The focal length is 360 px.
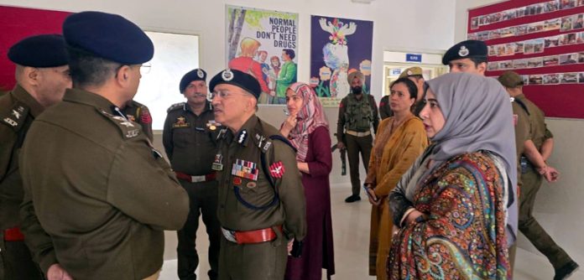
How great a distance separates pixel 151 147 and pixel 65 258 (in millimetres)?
402

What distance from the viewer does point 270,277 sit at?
1.71 metres

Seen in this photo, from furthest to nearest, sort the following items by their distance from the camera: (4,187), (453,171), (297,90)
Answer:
(297,90) > (4,187) > (453,171)

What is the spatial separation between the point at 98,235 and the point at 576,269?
3480mm

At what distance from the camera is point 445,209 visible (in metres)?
1.19

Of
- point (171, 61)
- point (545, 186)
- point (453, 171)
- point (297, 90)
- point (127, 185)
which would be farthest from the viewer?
point (171, 61)

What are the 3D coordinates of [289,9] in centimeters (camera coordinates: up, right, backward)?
(186, -4, -514)

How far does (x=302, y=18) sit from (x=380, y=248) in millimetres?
3892

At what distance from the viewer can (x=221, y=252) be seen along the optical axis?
184 centimetres

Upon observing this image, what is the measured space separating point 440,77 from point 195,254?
2176mm

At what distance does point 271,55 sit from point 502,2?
9.27 ft

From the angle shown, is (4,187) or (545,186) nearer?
(4,187)

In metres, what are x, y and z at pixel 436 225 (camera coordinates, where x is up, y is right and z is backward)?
(-0.28, 0.48, -1.19)

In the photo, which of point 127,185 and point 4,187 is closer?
point 127,185

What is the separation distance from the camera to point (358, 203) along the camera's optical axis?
500 cm

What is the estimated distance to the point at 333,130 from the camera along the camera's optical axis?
5.71m

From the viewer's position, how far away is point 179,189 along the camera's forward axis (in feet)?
3.70

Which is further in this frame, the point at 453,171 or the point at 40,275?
the point at 40,275

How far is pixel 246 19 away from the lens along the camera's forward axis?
4883 mm

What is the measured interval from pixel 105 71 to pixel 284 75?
426 centimetres

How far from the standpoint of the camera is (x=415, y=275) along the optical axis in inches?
49.3

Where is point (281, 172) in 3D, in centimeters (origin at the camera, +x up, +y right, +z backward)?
(-15, -5, -169)

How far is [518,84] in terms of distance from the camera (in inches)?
119
